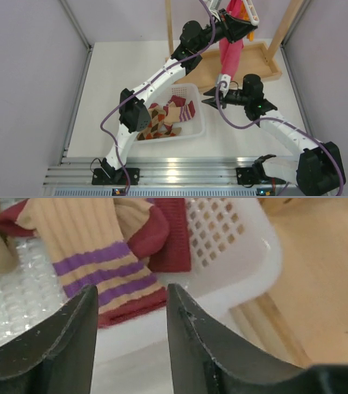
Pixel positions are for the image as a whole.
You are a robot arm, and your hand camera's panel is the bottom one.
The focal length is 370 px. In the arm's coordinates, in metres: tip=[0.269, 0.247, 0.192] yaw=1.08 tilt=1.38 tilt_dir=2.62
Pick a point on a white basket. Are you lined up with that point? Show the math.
White basket: pixel (244, 267)
Where the gripper would land if lowered straight down: (111, 342)
Error right in the picture ≈ 0.104 m
Error up in the picture ≈ 0.069 m
Picture right, in the arm's axes = (cos(yaw), sin(yaw)) = (cos(1.08), sin(1.08)) = (0.471, 0.882)
Picture up, in the arm's axes = (-sin(yaw), cos(yaw)) = (-0.882, 0.471)
Move = error right * picture right + error up * picture up = 0.104 * (0.471, 0.882) + 0.069 * (-0.882, 0.471) = (-0.012, 0.124) m
Target = tip + move = (0.269, 0.247) + (-0.012, 0.124) = (0.257, 0.371) m
Length of the move = sqrt((-0.012)^2 + 0.124^2) = 0.125 m
Lined up (within 0.02 m)? 0.125 >= 0.02, so no
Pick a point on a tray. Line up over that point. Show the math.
Tray: pixel (337, 281)
Where the gripper would land if lowered straight down: (111, 342)
Error right in the picture ≈ 0.236 m
Error up in the picture ≈ 0.092 m
Picture right, in the arm's axes = (cos(yaw), sin(yaw)) = (cos(1.08), sin(1.08)) = (0.471, 0.882)
Picture up, in the arm's axes = (-sin(yaw), cos(yaw)) = (-0.882, 0.471)
Move = error right * picture right + error up * picture up = 0.236 * (0.471, 0.882) + 0.092 * (-0.882, 0.471) = (0.030, 0.251) m
Target = tip + move = (0.269, 0.247) + (0.030, 0.251) = (0.299, 0.498) m
Length of the move = sqrt(0.030^2 + 0.251^2) = 0.253 m
Lined up to begin with (within 0.02 m)? 0.253 >= 0.02, so no
